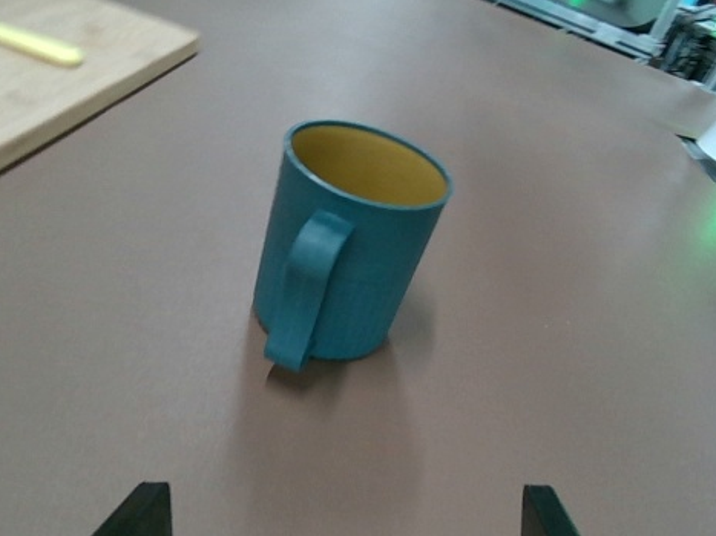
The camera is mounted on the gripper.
Nudging the board at (x=16, y=68) so it sits nearer the image's vertical centre line means moving it which way, left or right?
Answer:
Right.
Suppose a sheet of paper hides the photo's left half. Would most of the board at (x=16, y=68) be hidden?
Answer:
Yes.
